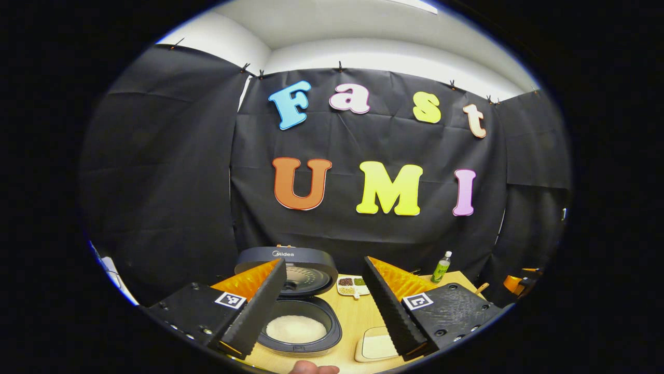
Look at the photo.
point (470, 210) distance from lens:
655mm
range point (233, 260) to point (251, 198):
455mm
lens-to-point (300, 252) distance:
266mm
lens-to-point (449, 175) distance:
717mm
